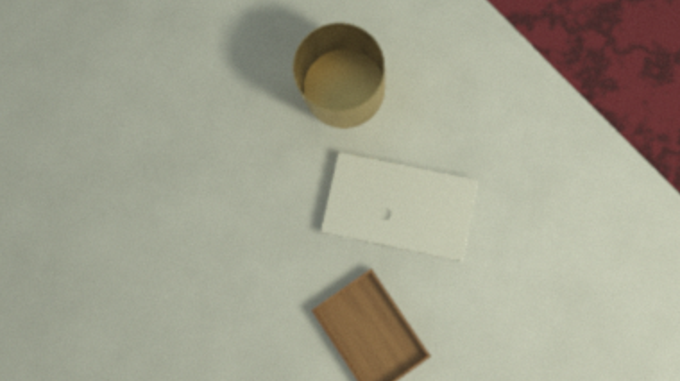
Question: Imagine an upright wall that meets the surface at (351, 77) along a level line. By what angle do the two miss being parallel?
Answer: 90°

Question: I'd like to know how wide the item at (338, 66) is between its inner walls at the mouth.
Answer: 3 inches

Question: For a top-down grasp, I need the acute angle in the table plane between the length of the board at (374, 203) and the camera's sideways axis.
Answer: 12°

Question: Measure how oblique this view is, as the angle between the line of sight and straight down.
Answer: 9°

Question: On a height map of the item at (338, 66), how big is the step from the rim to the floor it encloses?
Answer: 3 inches

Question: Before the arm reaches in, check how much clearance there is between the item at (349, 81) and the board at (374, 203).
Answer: 1 inch

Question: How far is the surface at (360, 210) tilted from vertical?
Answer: 90°

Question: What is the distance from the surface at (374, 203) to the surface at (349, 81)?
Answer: 5 inches

